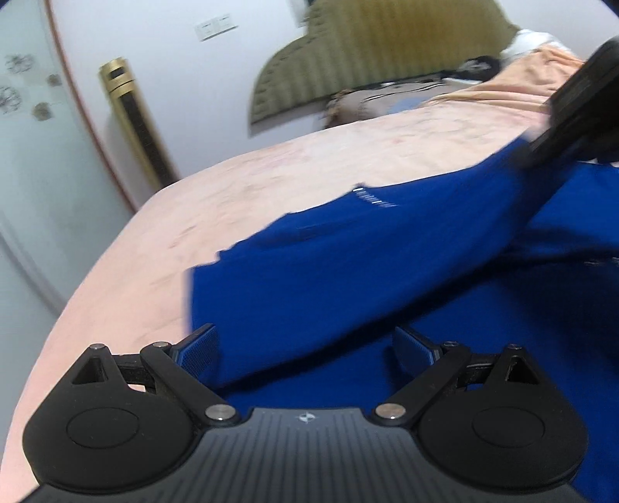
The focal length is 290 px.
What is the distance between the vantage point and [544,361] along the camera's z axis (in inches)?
4.32

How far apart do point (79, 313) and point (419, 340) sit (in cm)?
40.7

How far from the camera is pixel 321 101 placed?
4.073ft

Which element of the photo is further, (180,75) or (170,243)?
(180,75)

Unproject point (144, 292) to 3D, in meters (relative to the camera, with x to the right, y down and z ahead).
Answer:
(-0.184, 0.041, 0.291)

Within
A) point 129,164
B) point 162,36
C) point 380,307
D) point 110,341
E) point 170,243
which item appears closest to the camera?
point 380,307

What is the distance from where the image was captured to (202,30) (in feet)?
3.10

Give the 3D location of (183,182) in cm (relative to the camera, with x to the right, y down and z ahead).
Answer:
(-28.7, -17.5, 62.3)

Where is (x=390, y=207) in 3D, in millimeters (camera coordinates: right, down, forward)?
(78, -46, 259)

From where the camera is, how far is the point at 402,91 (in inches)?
38.75

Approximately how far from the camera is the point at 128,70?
0.80m

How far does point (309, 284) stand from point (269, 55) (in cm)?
129.2

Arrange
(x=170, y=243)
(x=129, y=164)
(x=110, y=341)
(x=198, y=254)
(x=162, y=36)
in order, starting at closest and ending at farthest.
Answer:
(x=110, y=341) → (x=198, y=254) → (x=170, y=243) → (x=162, y=36) → (x=129, y=164)

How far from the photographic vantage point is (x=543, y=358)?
11.3 cm

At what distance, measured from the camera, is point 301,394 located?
0.14m

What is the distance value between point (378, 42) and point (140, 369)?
1.53 meters

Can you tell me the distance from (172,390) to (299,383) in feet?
0.32

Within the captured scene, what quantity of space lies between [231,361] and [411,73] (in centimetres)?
156.6

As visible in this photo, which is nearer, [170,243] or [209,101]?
[170,243]

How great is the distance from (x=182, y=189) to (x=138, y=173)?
894 millimetres

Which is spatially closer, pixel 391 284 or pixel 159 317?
pixel 391 284

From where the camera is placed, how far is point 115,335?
24.3cm

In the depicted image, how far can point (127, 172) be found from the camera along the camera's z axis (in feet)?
3.94
